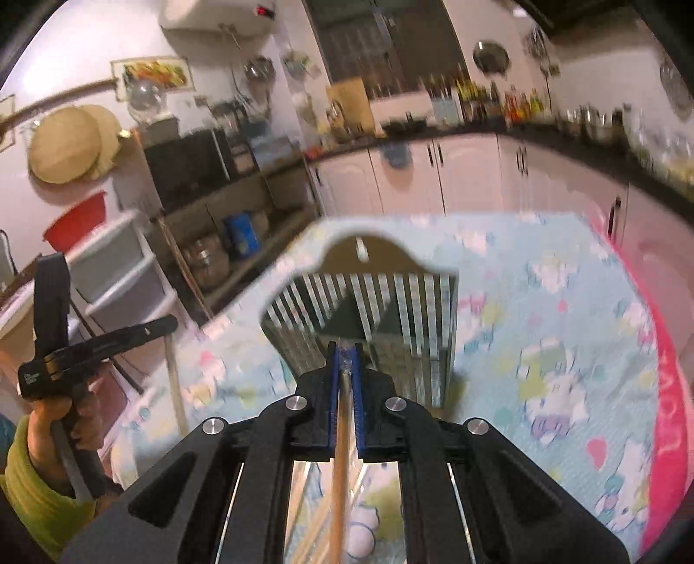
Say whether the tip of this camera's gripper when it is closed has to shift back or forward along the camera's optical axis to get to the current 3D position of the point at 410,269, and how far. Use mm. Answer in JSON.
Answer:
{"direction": "forward", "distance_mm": 106}

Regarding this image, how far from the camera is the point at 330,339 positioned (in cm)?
22.6

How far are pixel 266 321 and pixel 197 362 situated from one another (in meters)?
0.244

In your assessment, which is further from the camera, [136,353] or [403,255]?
[136,353]

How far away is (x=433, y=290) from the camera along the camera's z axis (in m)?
0.235

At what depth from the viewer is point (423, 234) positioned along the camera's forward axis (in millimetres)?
575

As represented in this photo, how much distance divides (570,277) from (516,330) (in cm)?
16.9

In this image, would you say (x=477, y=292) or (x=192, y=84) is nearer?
(x=477, y=292)

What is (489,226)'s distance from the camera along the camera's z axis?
1.732 feet

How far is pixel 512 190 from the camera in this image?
3.969 feet

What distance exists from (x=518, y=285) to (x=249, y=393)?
418 millimetres

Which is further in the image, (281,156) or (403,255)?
(281,156)

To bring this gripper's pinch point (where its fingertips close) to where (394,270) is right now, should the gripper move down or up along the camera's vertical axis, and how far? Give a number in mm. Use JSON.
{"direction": "up", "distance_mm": 50}

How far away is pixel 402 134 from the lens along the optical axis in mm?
1449

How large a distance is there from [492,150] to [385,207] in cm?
81.0

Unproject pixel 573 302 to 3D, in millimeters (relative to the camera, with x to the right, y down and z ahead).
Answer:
(326, 24, 274)

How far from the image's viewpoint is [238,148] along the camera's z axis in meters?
1.114

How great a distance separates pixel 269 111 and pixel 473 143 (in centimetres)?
151.3

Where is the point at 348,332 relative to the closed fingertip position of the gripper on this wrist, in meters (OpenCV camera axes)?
(0.003, 0.009, 0.127)

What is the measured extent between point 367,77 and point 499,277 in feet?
7.299

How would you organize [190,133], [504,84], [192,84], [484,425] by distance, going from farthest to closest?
[504,84] > [192,84] > [190,133] > [484,425]

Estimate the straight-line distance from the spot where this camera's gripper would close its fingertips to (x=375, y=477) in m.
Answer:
0.154

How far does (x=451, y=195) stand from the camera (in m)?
1.533

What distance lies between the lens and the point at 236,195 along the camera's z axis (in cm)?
156.2

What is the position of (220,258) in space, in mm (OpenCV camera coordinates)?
(-496, -109, 983)

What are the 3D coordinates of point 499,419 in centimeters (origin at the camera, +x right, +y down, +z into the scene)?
(14.9, 12.8, 20.0)

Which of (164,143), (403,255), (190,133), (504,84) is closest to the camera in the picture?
(403,255)
